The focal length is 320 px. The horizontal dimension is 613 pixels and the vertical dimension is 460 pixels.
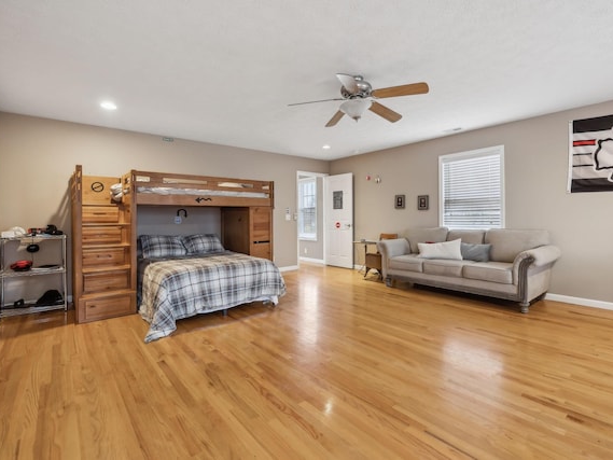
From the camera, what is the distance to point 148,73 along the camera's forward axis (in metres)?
3.09

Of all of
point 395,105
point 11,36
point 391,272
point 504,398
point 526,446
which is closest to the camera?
point 526,446

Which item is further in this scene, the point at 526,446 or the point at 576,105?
the point at 576,105

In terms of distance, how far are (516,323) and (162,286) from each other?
380cm

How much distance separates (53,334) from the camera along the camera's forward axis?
3280mm

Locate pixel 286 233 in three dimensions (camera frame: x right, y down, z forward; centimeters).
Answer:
(-43, 7, 684)

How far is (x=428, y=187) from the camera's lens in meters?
5.68

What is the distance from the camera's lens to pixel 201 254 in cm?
491

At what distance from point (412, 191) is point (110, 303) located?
5.00 metres

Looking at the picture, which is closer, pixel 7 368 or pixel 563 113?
pixel 7 368

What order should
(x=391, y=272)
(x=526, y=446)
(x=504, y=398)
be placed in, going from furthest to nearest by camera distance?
1. (x=391, y=272)
2. (x=504, y=398)
3. (x=526, y=446)

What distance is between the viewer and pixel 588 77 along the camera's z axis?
3103 mm

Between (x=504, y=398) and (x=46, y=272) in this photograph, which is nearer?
(x=504, y=398)

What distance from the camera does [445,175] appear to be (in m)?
5.48

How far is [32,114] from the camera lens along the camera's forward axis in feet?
13.9

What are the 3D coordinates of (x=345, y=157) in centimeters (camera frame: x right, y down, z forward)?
(89, -163, 727)

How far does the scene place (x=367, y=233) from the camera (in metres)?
6.78

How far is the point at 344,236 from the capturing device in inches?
285

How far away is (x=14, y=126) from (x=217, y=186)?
2579 mm

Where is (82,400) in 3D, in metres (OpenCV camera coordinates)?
(-1.43, 1.09, 2.09)

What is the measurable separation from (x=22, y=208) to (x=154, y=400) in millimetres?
3727

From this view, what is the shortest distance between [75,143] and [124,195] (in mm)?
1198

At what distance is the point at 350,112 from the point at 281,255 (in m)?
3.99
